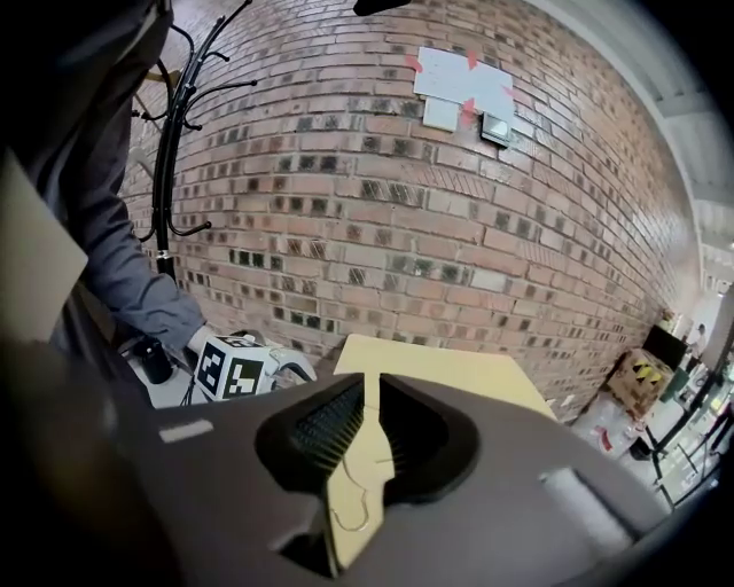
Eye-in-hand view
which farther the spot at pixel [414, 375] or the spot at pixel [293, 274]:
the spot at pixel [293, 274]
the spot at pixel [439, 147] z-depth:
34.7 centimeters
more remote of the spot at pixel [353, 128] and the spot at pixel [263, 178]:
the spot at pixel [263, 178]
